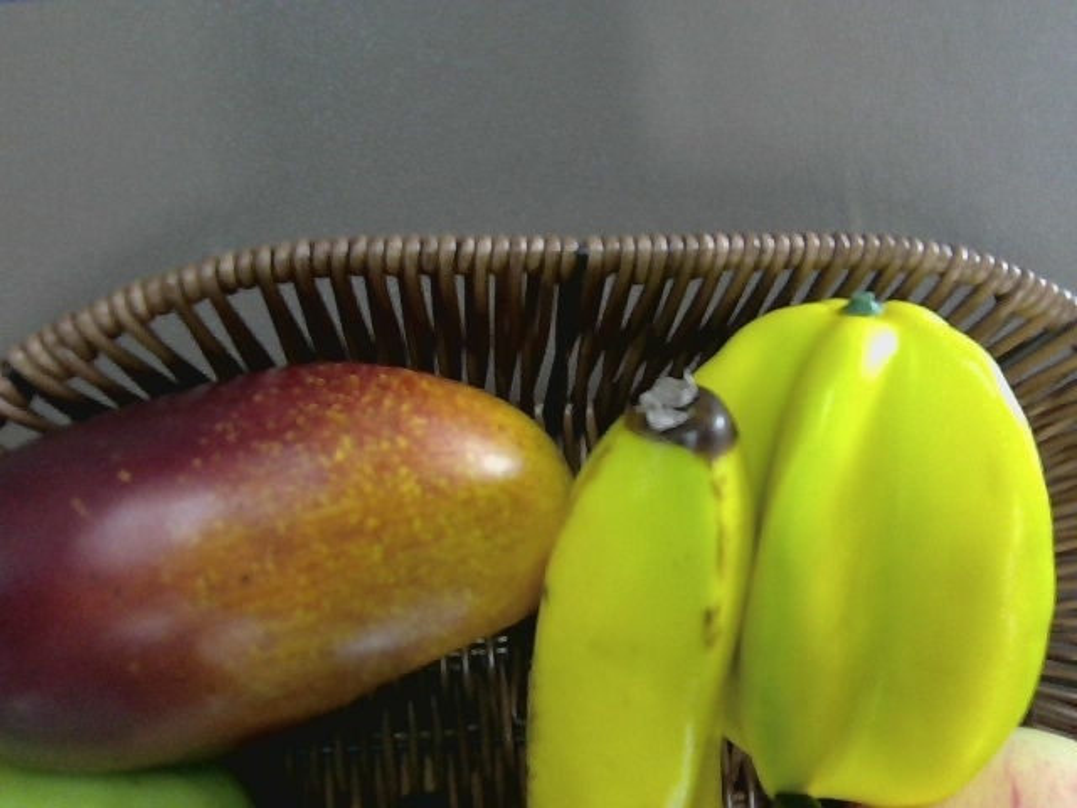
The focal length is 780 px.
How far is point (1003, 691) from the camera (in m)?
0.126
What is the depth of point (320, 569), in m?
0.120
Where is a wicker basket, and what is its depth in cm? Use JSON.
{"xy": [559, 324], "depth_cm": 16.2}
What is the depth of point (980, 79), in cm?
20.3
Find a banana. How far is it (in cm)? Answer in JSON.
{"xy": [652, 551], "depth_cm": 12.0}
